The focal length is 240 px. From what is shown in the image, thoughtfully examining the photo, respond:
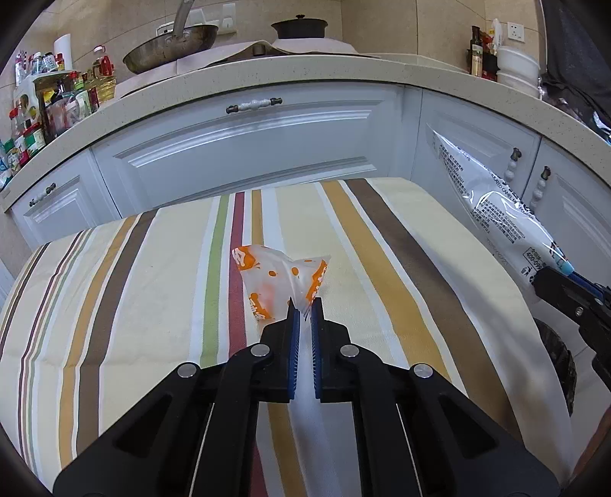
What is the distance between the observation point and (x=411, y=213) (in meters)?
0.238

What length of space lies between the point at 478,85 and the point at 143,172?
0.738 metres

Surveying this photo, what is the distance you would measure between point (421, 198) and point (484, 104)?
1.016 ft

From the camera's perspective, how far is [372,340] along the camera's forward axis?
0.138 m

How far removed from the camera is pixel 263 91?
410mm

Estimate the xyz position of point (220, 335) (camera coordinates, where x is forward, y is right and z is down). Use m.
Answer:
(0.145, -0.059, 0.060)

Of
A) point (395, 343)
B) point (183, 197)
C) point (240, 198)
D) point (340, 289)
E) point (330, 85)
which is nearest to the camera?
point (395, 343)

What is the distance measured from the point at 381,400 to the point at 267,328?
5.7 cm

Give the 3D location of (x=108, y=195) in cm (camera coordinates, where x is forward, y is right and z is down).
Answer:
(40.2, -47.1, -12.3)

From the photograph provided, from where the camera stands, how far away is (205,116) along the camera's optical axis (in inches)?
15.76

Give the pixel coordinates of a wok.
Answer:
[172,46]

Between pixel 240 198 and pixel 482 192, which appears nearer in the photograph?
pixel 482 192

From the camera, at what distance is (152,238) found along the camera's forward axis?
0.753 ft

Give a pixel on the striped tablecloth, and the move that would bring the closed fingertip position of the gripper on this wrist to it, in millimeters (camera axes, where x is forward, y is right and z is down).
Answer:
(153,268), offset (64, -150, -14)

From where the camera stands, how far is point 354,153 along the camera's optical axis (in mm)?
599

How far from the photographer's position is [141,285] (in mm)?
178

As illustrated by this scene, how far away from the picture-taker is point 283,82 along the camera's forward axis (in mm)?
410

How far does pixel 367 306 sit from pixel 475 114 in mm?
492

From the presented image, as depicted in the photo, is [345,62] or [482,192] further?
[345,62]
